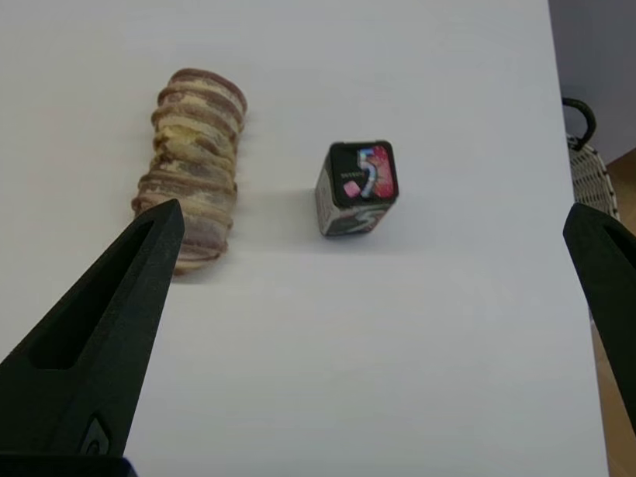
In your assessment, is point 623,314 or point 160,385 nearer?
point 623,314

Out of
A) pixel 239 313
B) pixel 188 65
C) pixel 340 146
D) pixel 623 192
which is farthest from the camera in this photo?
pixel 623 192

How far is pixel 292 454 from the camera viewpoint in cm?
35.0

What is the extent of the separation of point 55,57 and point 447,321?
38.5cm

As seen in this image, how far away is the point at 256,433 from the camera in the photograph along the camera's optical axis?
350 millimetres

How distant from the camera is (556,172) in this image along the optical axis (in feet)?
1.50

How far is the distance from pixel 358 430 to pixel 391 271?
12.4 cm

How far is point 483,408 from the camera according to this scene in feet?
1.25

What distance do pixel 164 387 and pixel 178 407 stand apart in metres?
0.02

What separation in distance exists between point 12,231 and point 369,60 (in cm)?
32.7

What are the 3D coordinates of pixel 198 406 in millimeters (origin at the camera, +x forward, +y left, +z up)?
(350, 84, -117)

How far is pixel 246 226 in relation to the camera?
0.40 metres

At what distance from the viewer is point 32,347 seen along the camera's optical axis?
0.268 ft

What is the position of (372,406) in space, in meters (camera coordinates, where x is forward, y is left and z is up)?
(0.368, -0.041, -0.124)

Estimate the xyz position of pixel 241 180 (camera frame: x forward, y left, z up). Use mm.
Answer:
(407, 61, 47)

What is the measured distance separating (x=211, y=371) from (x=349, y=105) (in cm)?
25.2

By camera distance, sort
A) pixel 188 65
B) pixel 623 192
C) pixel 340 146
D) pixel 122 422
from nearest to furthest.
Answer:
1. pixel 122 422
2. pixel 340 146
3. pixel 188 65
4. pixel 623 192

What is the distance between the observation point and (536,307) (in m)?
0.41

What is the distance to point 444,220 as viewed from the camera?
16.68 inches

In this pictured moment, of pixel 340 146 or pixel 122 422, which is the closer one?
pixel 122 422

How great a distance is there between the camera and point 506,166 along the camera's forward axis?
0.45m

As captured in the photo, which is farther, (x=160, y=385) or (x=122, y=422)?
(x=160, y=385)
